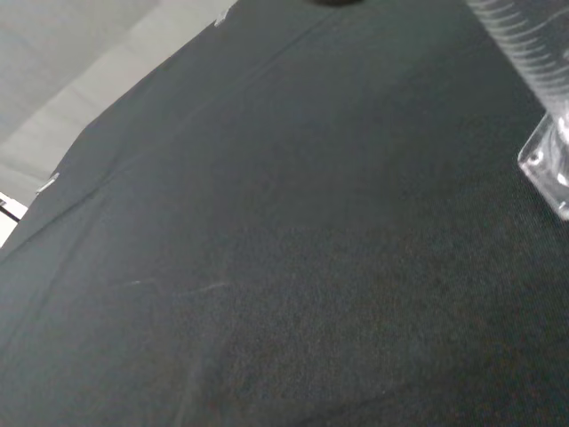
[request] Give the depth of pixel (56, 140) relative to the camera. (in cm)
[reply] 204.7 cm
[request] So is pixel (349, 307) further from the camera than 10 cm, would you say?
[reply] Yep
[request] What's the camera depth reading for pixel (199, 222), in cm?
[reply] 35.0 cm
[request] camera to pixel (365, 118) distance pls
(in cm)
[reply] 29.5 cm
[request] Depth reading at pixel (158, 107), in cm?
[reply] 65.5 cm
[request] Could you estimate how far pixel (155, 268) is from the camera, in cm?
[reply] 34.9 cm
